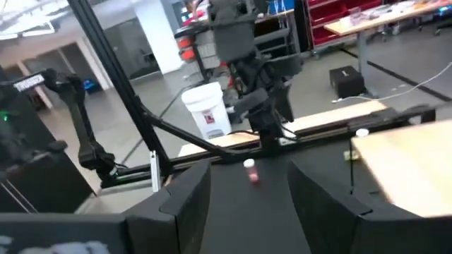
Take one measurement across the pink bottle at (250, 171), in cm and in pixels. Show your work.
True size: about 6.5 cm
Edges: (247, 159), (254, 182)
Size in pixels = sqrt((254 - 247)^2 + (182 - 159)^2) = 24 px
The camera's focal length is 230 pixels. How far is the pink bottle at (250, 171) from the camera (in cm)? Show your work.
Depth = focal length * true size / size in pixels = 230 * 6.5 / 24 = 62.3 cm
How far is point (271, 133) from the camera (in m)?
0.68
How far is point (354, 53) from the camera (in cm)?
383.1
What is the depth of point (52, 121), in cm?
435.4
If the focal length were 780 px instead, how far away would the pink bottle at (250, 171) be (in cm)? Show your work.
Depth = focal length * true size / size in pixels = 780 * 6.5 / 24 = 211.2 cm
